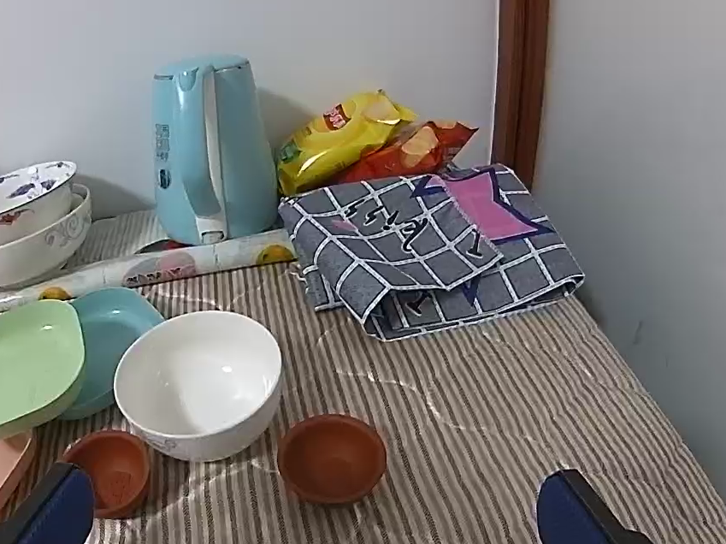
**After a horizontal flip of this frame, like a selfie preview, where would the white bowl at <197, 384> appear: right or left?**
Right

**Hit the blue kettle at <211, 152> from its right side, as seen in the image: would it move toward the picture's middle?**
No

